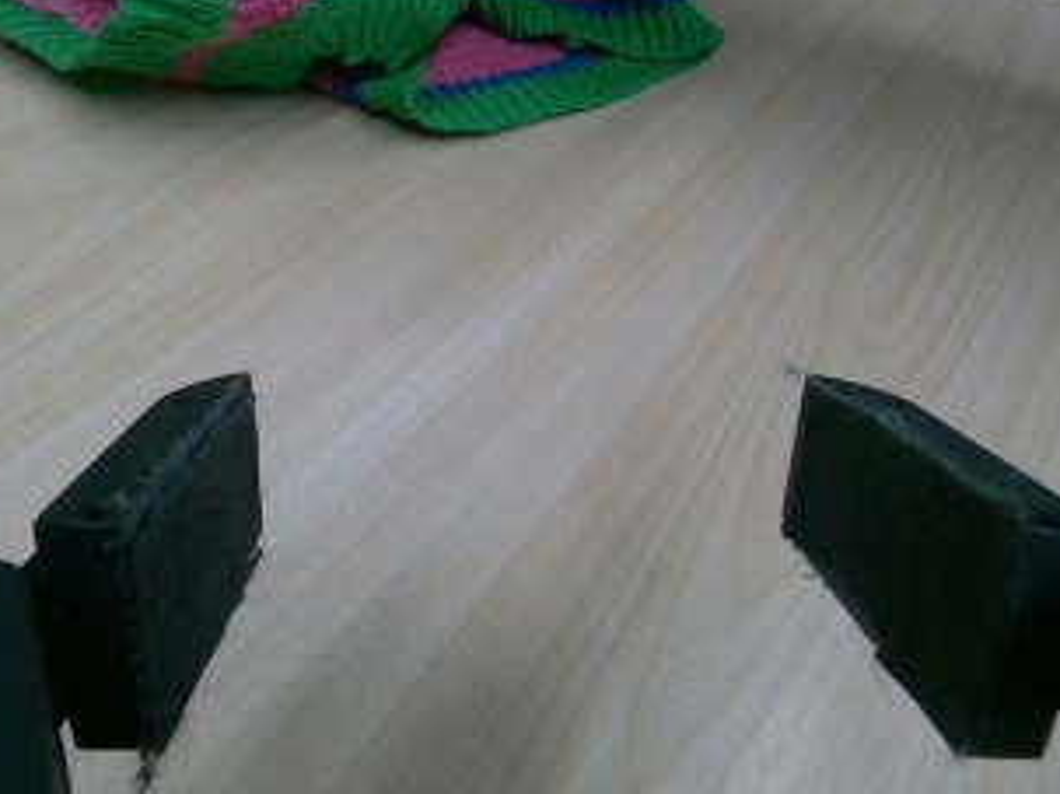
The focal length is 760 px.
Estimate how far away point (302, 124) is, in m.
0.21
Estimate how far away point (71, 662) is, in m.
0.07
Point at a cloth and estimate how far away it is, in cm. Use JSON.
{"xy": [470, 43], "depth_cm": 23.9}
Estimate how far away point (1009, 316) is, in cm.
20.4
